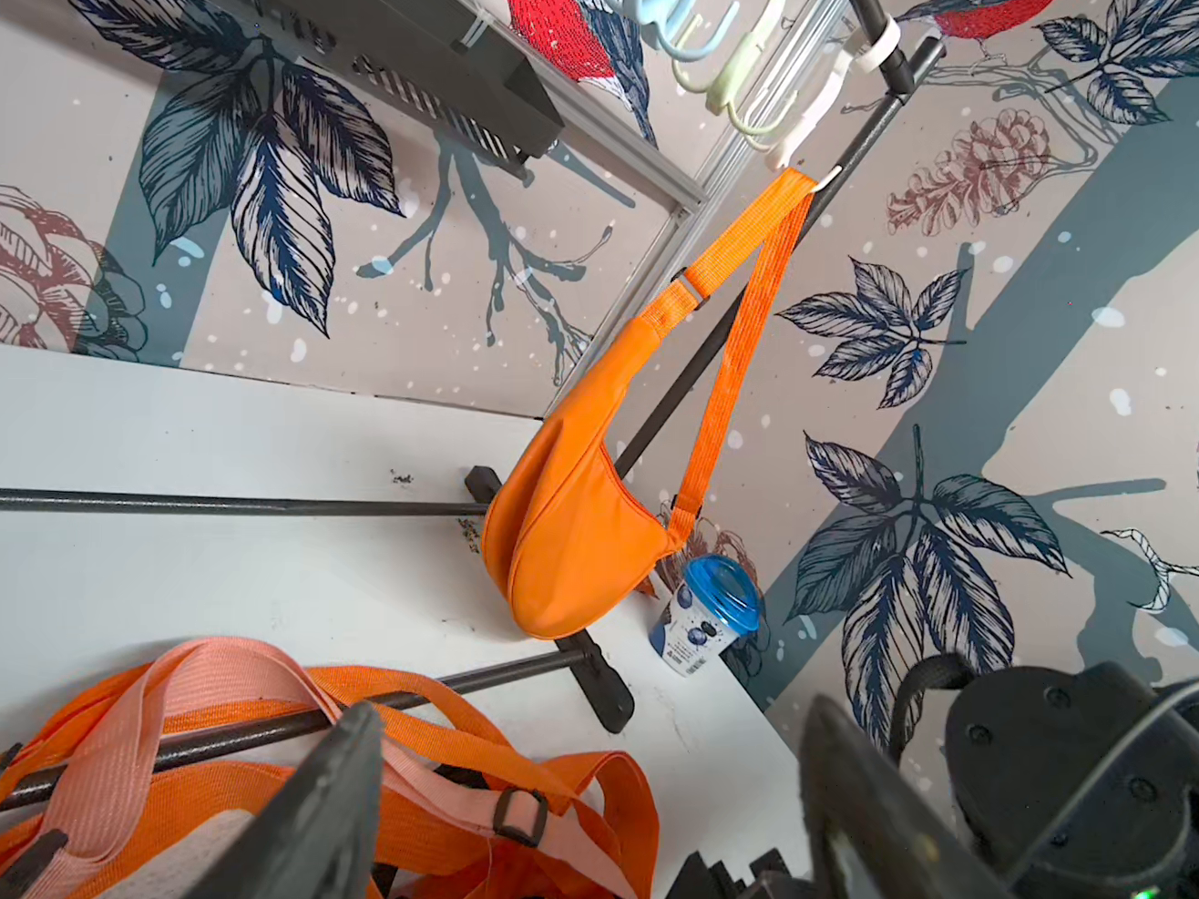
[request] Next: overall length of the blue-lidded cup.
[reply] ~5.2 in.
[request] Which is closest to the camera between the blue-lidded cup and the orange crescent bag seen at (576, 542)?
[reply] The orange crescent bag.
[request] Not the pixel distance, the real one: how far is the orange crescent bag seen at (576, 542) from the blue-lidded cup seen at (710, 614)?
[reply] ~9.9 in.
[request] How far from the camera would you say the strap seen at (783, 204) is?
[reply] ~18.4 in.
